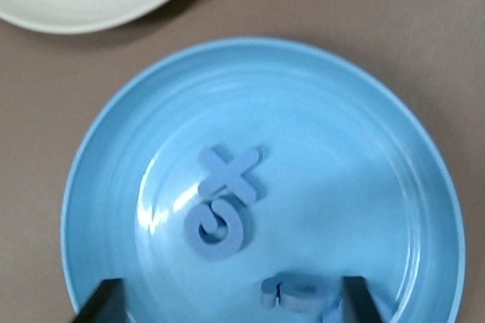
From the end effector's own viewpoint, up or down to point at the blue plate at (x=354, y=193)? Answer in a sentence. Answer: That's a move up.
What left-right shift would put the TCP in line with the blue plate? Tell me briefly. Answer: Roughly 2.1 inches right for the blue plate.
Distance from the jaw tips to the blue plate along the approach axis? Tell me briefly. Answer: Still 2.7 inches.
